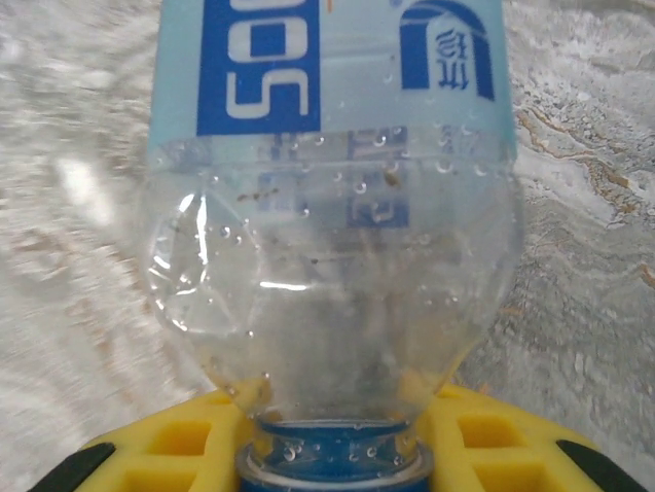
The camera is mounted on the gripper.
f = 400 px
camera-to-spot at (x=223, y=221) distance	2.8 inches
greater camera distance (the spot at (x=630, y=157), the spot at (x=516, y=455))	the spot at (x=630, y=157)
the spot at (x=51, y=460) farther than the spot at (x=406, y=429) by	2.2 inches
est. distance the spot at (x=516, y=455) to the spot at (x=630, y=157)	4.5 inches
the spot at (x=75, y=432) depth	4.8 inches
